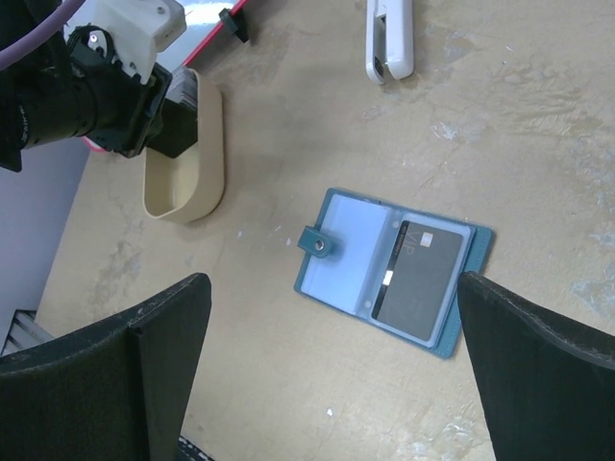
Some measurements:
Q1. Which edge of the image, left or right, is the dark VIP card at (406,307) closer to than the gripper is?
A1. Right.

Q2. If the dark VIP card at (406,307) were reflected across the gripper in the camera view, which side of the gripper would it end up on, right or left?
A2. Left.

